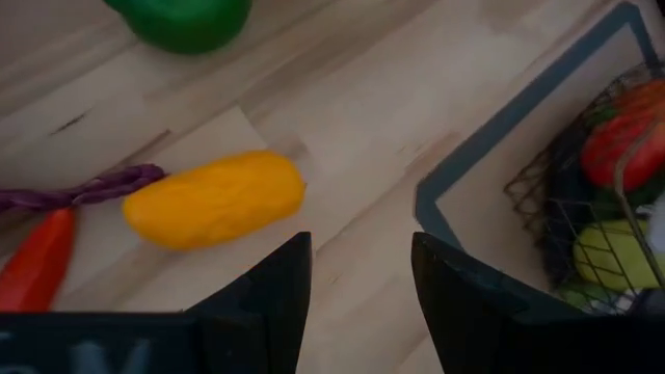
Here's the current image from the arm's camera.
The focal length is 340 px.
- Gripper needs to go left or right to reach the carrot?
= left
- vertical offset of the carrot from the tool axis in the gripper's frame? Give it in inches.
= 2.5 down
